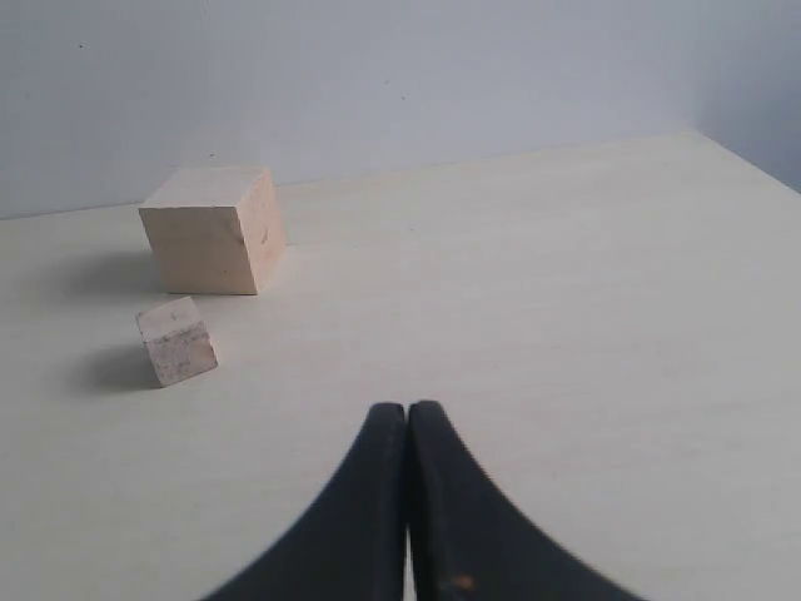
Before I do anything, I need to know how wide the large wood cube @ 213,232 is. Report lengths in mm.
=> 110
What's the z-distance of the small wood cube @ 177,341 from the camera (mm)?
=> 391
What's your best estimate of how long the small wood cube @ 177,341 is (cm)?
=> 5.2
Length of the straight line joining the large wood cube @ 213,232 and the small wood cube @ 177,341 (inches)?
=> 3.9
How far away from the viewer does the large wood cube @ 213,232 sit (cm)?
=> 45.6
